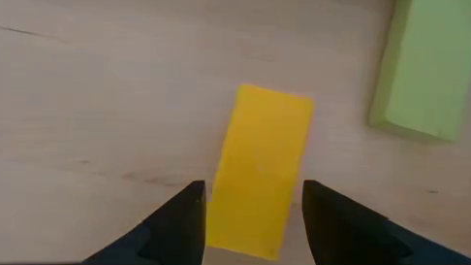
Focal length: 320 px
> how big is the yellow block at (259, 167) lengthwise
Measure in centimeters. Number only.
6.2
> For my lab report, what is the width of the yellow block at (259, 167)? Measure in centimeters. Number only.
3.0
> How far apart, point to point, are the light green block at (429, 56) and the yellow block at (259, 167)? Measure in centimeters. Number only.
8.3
